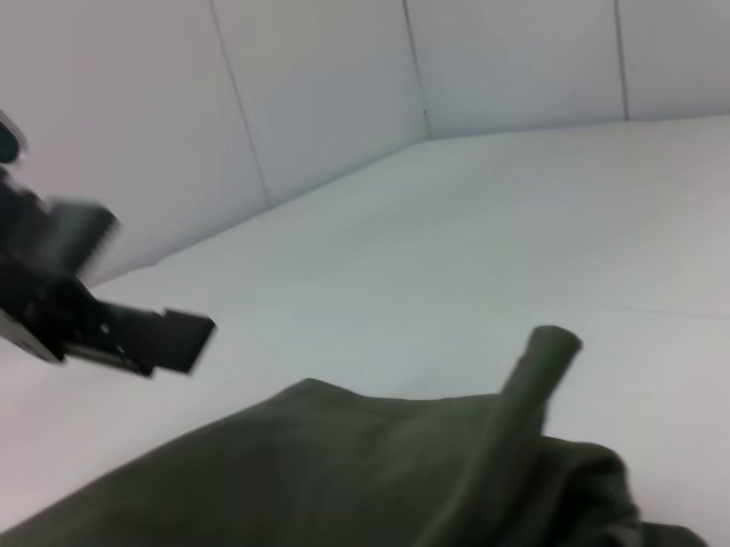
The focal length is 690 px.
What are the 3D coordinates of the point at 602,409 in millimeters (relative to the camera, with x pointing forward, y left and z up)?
(367, -122, -70)

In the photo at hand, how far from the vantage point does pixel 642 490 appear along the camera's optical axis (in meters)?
0.303

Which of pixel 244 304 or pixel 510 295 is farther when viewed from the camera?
pixel 244 304

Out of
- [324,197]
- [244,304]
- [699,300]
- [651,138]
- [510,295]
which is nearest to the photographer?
[699,300]

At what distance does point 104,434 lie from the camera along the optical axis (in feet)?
1.575

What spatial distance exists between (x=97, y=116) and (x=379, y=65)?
0.502 metres

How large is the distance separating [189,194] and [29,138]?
0.710 feet

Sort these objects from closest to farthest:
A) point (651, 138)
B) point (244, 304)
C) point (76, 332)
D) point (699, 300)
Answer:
point (76, 332), point (699, 300), point (244, 304), point (651, 138)

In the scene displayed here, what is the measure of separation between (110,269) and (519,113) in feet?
2.190

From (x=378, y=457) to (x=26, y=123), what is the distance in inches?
26.92

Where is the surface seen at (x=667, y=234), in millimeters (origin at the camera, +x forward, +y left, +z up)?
(578, -246, 35)

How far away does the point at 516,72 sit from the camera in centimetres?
109.3

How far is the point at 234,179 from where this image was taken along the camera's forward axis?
3.335 feet

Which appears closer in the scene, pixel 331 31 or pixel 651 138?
pixel 651 138

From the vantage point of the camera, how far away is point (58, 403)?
550 mm

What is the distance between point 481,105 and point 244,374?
0.792m

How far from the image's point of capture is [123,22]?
2.897ft

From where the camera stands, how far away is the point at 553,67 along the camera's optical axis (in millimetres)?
1045

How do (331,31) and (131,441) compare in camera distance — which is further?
(331,31)

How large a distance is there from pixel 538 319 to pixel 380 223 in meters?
0.374

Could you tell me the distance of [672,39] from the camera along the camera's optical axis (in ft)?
2.984

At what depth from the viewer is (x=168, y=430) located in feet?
1.519

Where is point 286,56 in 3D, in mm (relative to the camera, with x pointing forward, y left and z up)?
(1059, 129, 336)
